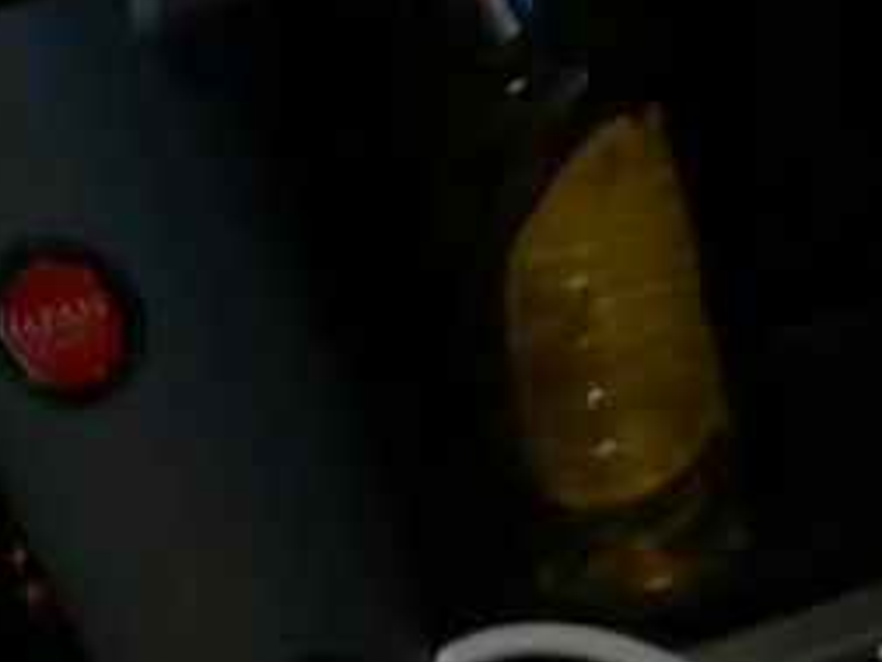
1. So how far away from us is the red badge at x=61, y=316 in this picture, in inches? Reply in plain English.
Looks like 14.8 in.
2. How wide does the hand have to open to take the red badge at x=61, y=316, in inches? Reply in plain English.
Approximately 1.4 in.
